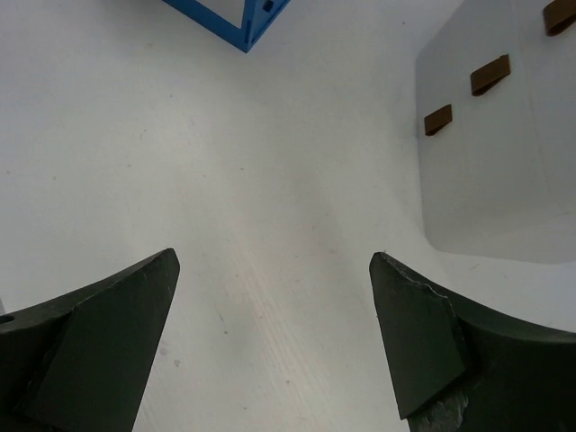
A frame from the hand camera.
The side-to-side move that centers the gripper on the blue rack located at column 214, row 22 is 7.8 centimeters left.
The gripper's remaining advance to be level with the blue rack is 33.5 centimeters.
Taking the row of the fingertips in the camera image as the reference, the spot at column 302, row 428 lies below it.
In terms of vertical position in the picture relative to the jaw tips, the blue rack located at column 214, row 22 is further up.
